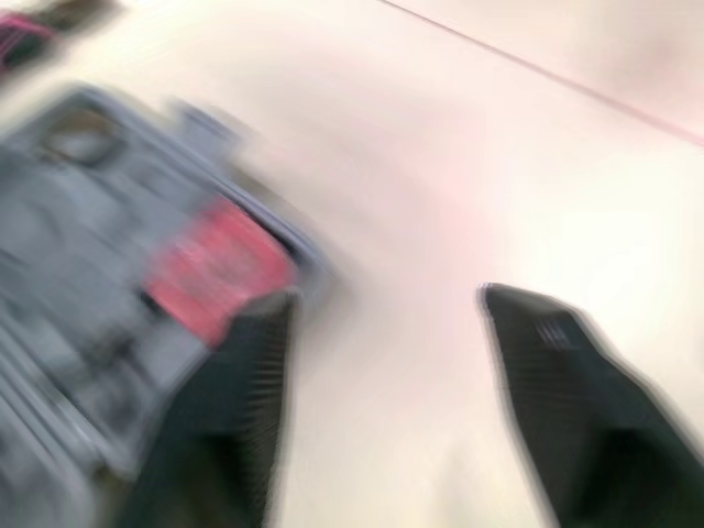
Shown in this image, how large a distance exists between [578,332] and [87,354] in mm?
193

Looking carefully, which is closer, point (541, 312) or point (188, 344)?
point (541, 312)

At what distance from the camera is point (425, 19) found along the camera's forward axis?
29.0cm

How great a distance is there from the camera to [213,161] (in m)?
0.218

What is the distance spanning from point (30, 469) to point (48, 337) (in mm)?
54

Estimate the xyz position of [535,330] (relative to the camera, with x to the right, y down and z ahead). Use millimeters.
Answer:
(32, 12, 76)

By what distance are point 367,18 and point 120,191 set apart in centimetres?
19.4

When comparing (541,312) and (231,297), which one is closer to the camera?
(541,312)

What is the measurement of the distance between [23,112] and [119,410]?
20.6cm

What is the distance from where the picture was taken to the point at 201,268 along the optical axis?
0.192 meters

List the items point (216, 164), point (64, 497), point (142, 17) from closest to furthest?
point (64, 497)
point (216, 164)
point (142, 17)

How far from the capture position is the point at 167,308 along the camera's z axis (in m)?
0.185

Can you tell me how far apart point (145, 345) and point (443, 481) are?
0.445ft

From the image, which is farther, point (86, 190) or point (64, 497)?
point (86, 190)

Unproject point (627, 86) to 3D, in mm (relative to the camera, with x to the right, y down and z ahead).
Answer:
(162, -106, 254)

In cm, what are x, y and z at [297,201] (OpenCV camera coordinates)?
(-2.9, -3.2, 22.3)

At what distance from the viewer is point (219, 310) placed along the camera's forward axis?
183 mm

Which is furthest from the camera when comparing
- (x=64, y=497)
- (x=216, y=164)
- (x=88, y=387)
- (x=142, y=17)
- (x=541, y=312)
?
(x=142, y=17)

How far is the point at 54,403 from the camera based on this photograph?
0.171 metres

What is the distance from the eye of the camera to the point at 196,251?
0.197m

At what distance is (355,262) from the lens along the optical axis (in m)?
0.206

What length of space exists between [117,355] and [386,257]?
12.7cm

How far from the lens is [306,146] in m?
0.239
